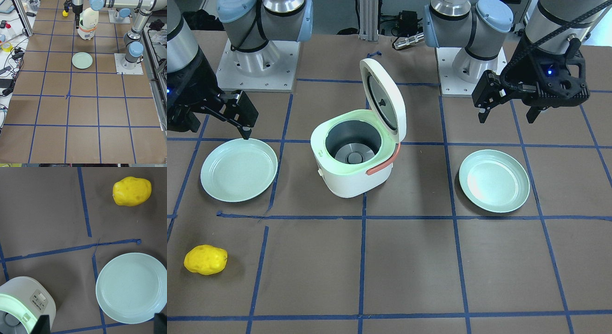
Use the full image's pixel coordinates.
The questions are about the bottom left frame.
Along the camera's viewing axis, the small white button at (41, 296) is 40.0 cm out.
Horizontally, the small white button at (41, 296) is offset from the gripper to the left.
